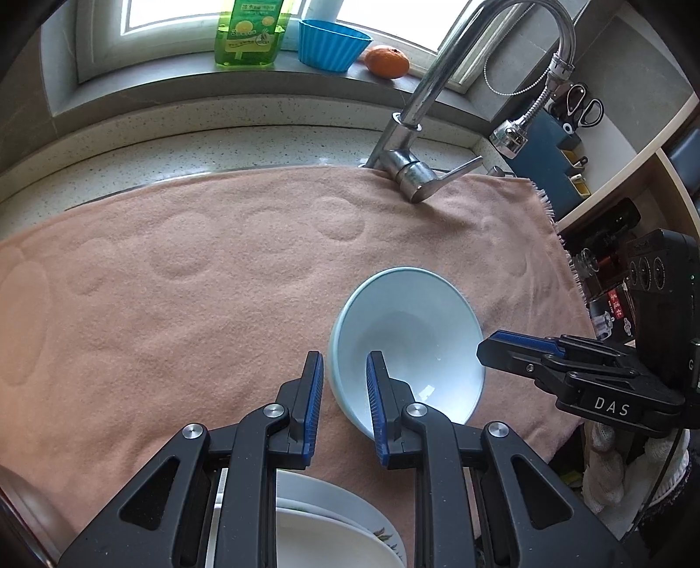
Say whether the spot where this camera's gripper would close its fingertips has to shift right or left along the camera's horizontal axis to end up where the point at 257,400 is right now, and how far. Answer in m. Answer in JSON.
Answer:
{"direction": "left", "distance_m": 0.057}

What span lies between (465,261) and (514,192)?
0.813 ft

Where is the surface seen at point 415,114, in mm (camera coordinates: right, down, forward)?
(73, -183, 229)

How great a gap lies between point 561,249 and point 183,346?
0.564m

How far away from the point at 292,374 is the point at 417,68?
593mm

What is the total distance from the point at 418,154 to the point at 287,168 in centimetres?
27.0

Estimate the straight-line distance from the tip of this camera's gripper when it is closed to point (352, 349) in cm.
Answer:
2.8

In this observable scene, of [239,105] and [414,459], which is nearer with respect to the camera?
[414,459]

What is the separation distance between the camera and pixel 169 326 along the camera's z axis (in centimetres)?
15.7

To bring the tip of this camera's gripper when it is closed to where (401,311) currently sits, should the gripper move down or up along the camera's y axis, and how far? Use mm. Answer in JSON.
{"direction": "up", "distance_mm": 21}

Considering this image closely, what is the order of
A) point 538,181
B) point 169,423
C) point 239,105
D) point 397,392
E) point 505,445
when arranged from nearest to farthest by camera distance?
point 505,445, point 397,392, point 169,423, point 239,105, point 538,181

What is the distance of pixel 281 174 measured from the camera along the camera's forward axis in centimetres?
24.4

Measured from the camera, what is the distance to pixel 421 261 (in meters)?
0.257

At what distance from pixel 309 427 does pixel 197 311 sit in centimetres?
13.5

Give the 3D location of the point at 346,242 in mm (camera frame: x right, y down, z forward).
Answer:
(1, -42, 235)

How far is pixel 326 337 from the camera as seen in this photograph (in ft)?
0.631

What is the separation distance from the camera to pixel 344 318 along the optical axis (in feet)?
0.459

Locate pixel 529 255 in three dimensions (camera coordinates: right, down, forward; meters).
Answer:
(0.286, -0.054, 0.344)

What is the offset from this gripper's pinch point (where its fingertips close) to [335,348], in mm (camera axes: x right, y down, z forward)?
(-4, -6, 1)

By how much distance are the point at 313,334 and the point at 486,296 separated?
0.198 m

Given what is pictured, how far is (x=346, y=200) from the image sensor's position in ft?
0.853

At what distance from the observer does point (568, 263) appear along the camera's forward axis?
1.209 feet

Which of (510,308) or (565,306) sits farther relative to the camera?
(565,306)

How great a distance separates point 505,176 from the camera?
1.302 ft

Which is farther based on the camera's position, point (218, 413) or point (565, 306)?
point (565, 306)

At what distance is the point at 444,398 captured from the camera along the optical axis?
0.166 meters

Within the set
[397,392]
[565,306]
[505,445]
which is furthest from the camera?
[565,306]
